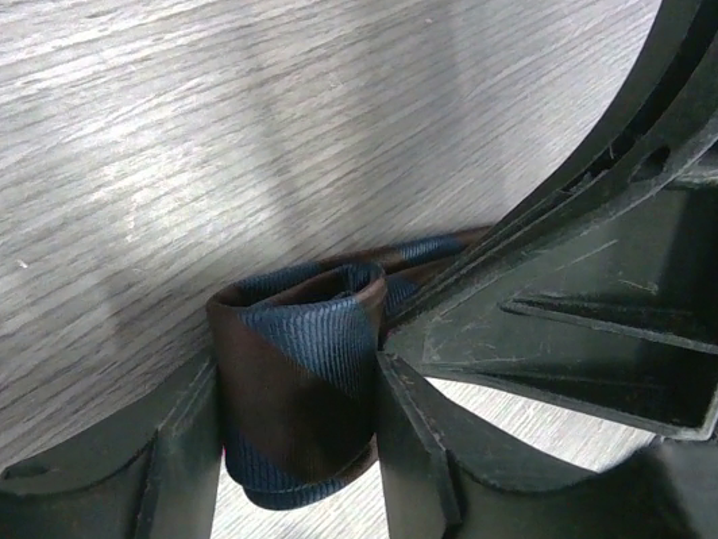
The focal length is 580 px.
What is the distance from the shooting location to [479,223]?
227 mm

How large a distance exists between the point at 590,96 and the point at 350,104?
0.498 feet

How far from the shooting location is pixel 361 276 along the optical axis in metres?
0.14

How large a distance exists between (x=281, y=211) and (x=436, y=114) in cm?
7.2

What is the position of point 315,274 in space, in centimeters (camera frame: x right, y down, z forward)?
(-1.3, 0.2, 16.3)

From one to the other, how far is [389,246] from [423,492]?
0.11 m

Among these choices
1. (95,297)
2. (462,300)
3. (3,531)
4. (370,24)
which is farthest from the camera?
(370,24)

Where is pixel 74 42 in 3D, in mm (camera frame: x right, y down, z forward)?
(-58, -46, 115)

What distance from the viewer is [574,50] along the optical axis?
0.847ft

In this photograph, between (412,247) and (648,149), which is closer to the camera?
(648,149)

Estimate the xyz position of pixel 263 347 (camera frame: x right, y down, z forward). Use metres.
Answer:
(-0.020, 0.016, 0.118)

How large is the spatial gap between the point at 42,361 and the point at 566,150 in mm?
226

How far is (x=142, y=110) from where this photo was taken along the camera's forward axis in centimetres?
12.7

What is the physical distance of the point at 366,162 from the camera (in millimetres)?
179

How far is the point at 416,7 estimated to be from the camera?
0.606 ft

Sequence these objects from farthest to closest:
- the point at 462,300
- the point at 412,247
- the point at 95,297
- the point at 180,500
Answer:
1. the point at 412,247
2. the point at 462,300
3. the point at 95,297
4. the point at 180,500

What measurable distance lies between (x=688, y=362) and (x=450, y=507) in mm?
101

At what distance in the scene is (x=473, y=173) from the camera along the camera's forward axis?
0.22m

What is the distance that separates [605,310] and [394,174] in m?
0.08

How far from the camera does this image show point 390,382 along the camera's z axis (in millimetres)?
120

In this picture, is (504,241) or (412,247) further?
(412,247)

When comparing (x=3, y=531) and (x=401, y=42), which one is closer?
(x=3, y=531)

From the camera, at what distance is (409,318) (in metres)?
0.15
